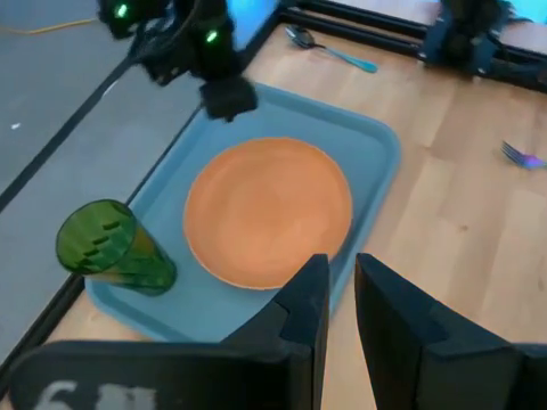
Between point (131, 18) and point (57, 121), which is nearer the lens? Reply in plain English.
I'd say point (131, 18).

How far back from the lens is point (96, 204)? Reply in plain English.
Roughly 44.0 centimetres.

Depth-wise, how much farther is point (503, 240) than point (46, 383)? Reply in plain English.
It's 46.5 centimetres deeper.

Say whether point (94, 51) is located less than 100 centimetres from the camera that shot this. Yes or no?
no

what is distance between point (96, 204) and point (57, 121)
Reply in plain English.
Approximately 186.2 centimetres.

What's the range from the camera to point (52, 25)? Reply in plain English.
Maybe 237.0 centimetres.

